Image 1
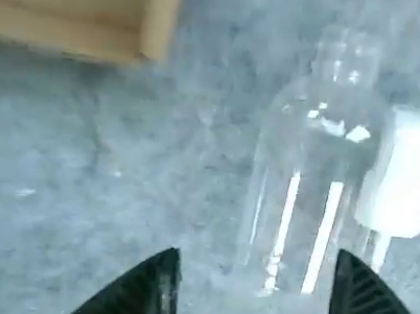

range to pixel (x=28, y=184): 18 cm
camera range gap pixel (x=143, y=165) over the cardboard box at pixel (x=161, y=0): 6 cm
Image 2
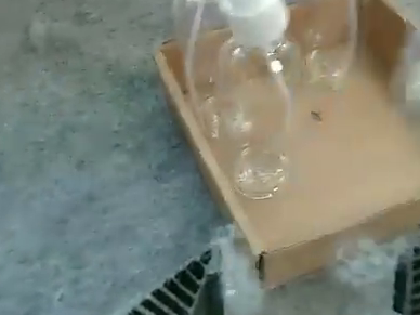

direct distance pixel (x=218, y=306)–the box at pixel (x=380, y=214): 13 cm
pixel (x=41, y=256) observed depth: 27 cm
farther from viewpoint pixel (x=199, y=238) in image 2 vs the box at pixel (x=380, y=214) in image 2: pixel (x=199, y=238) in image 2
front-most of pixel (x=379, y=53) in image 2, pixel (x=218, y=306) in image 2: pixel (x=218, y=306) in image 2
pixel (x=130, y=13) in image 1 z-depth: 16 cm
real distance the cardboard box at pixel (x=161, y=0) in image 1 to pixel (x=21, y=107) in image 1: 8 cm
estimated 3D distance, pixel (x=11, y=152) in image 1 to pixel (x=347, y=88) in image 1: 12 cm
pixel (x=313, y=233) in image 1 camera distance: 18 cm
